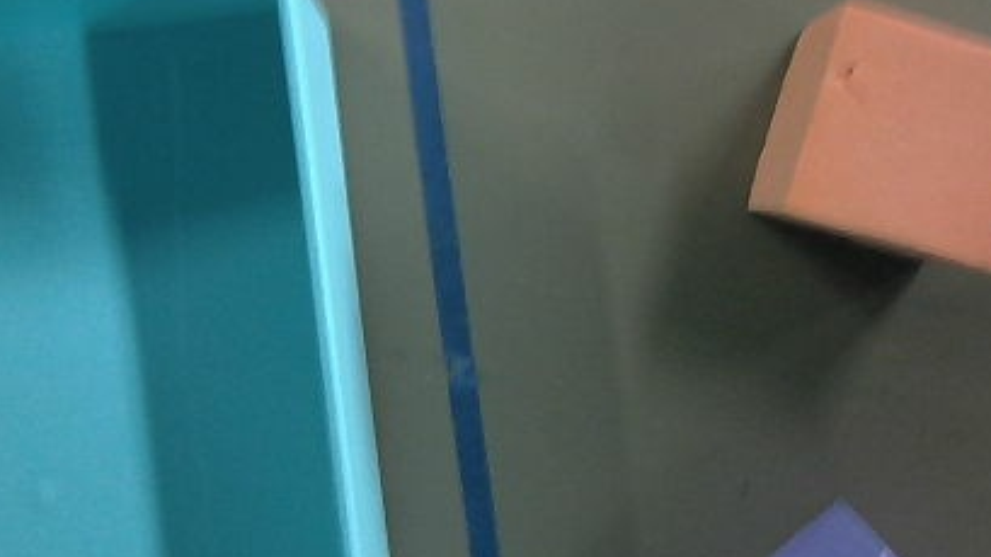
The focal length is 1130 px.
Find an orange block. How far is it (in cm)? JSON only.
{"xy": [907, 119], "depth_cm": 31.8}
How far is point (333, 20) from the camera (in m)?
0.375
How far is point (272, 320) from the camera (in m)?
0.377
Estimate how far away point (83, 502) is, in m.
0.378
